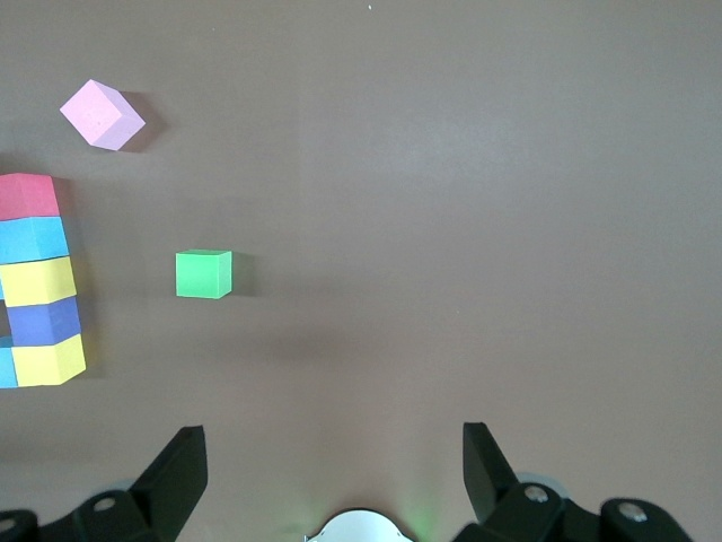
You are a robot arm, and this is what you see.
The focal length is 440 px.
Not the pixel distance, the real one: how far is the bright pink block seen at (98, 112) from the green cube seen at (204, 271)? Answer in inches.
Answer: 9.7
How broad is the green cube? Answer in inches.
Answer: 3.0
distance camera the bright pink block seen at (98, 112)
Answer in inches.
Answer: 22.3
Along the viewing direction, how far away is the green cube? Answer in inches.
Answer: 23.6
